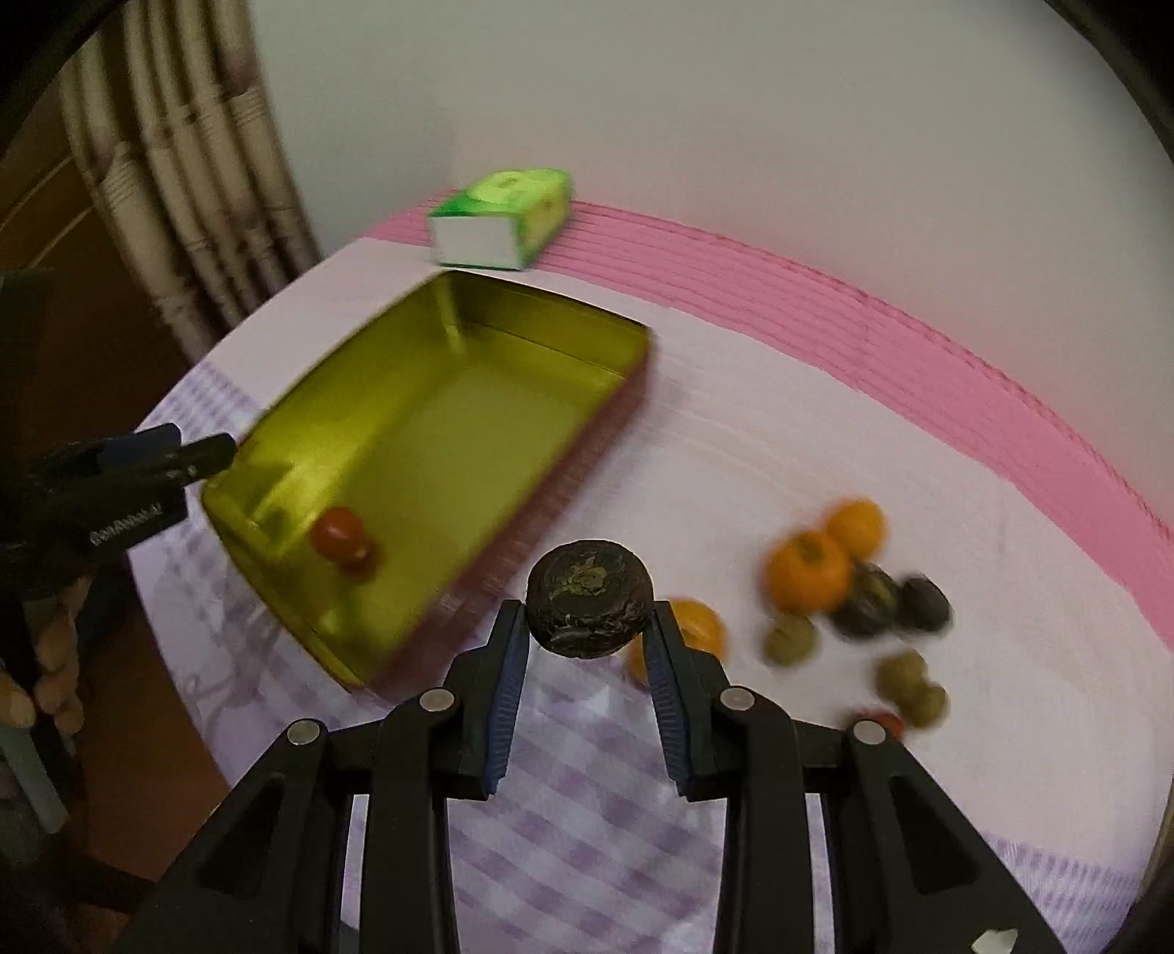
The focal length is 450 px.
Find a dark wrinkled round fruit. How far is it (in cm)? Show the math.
Position in the image: (589, 606)
Edge pixels: (525, 599), (653, 599)
Span in pixels = 653 - 525 = 128 px
Real span ≈ 3.2 cm
Distance from the camera = focal length * real span / span in pixels = 450 * 3.2 / 128 = 11.2 cm
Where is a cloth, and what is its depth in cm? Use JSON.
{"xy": [588, 808], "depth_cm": 16.0}
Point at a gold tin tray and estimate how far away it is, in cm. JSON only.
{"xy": [441, 412], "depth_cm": 27.8}
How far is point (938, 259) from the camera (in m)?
0.28
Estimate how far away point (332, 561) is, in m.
0.21
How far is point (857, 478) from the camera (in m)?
0.24
